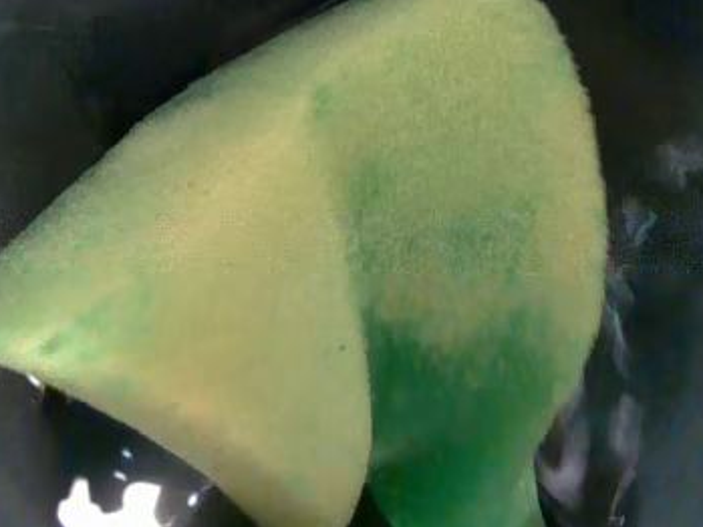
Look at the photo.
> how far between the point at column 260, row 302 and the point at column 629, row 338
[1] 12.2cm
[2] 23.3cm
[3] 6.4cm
[3]
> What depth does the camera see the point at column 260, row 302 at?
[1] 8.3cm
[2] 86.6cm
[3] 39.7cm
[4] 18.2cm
[1]
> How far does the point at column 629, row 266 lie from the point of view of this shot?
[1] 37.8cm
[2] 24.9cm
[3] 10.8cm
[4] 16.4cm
[3]
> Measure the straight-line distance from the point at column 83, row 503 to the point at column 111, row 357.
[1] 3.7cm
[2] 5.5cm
[1]
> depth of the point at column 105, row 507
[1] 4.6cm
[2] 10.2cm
[2]
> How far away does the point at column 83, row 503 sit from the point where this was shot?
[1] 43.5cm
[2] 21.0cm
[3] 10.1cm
[3]
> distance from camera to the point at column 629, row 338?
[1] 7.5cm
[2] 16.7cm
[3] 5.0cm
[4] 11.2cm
[4]
